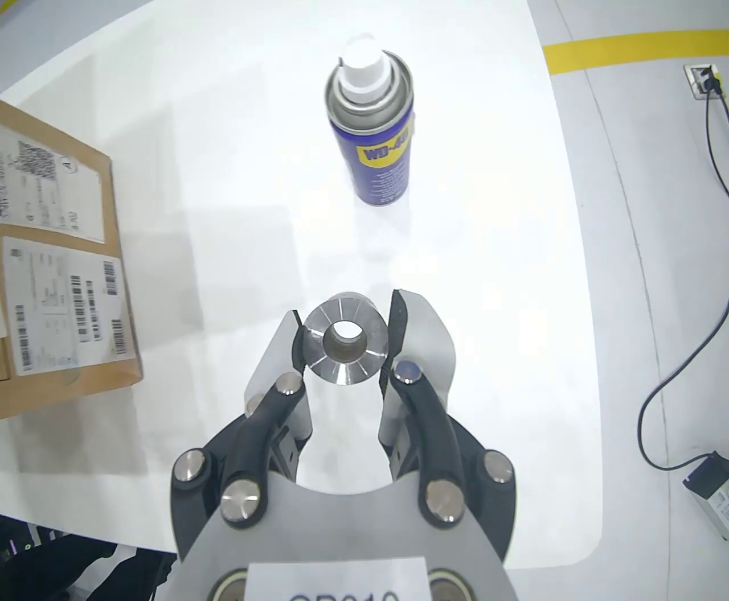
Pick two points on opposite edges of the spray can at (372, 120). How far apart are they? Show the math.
True size ≈ 4.3 cm
Opposite edges: (329, 120), (414, 120)
Apparent size = 414 - 329 = 85 px
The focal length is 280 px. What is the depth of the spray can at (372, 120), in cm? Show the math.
Distance from the camera = focal length × true size / apparent size = 280 × 4.3 / 85 = 14.2 cm
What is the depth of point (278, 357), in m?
0.10
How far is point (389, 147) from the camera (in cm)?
14.2
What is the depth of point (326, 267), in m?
0.23
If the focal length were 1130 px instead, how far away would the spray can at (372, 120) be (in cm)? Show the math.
Distance from the camera = focal length × true size / apparent size = 1130 × 4.3 / 85 = 57.2 cm
